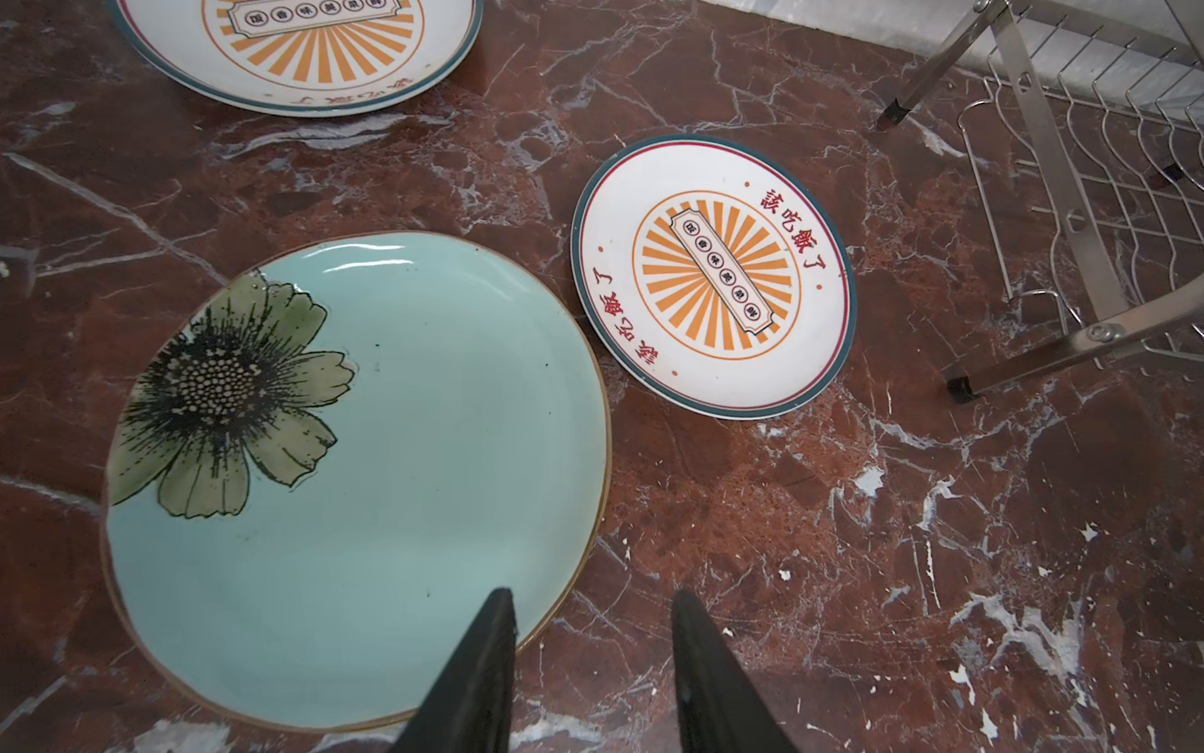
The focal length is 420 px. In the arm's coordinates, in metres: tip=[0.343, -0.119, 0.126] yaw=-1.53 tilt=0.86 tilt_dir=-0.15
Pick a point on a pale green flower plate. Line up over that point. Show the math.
Pale green flower plate: at (361, 453)
Spot straight below the gripper: (554, 584)
Gap right in the picture ≈ -0.089 m
Gap up in the picture ≈ 0.052 m
Picture right, in the arm's axes = (cos(yaw), sin(yaw)) = (cos(-1.53), sin(-1.53)) = (0.041, -0.999)
Picture up, in the arm's axes = (-sin(yaw), cos(yaw)) = (0.999, 0.041)
Move = gap right × picture right + gap up × picture up = -0.089 × (0.041, -0.999) + 0.052 × (0.999, 0.041) = (0.048, 0.091) m
Target = tip + move = (0.343, -0.119) + (0.048, 0.091) = (0.391, -0.028) m
Distance to move = √(0.048² + 0.091²) = 0.103 m
Lined up already (within 0.02 m)? 0.103 ≥ 0.02, so no
